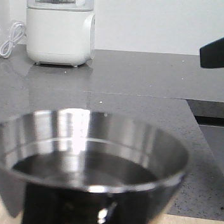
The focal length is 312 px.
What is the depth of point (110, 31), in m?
1.204
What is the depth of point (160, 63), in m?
1.068
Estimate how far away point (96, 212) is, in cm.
6.4
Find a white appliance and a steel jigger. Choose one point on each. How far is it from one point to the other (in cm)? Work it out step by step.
White appliance: pixel (60, 32), depth ≈ 89.1 cm
Steel jigger: pixel (86, 162), depth ≈ 12.8 cm
Offset across the image ≈ 31.8 cm
Depth offset = 89.1 − 12.8 = 76.3 cm
Straight-line distance = √(offset across the image² + depth offset²) = √(31.8² + 76.3²) = 82.7 cm
